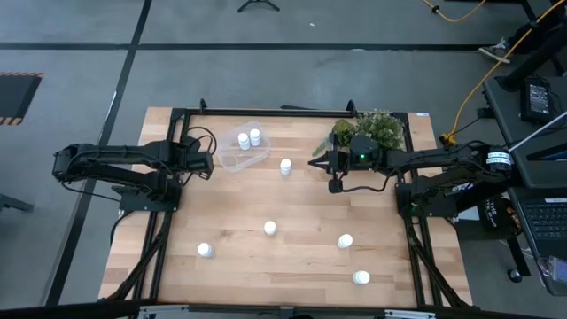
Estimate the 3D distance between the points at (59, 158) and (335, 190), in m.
0.750
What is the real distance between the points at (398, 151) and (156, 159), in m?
0.661
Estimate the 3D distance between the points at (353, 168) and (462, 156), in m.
0.285
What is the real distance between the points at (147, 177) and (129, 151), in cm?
19.8
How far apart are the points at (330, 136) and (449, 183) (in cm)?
37.2
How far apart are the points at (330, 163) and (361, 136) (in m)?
0.114
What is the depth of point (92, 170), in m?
0.769
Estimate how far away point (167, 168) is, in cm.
75.6
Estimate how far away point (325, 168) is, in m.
0.882
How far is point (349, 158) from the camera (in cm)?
85.6
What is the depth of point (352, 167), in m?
0.848
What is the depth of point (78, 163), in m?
0.692
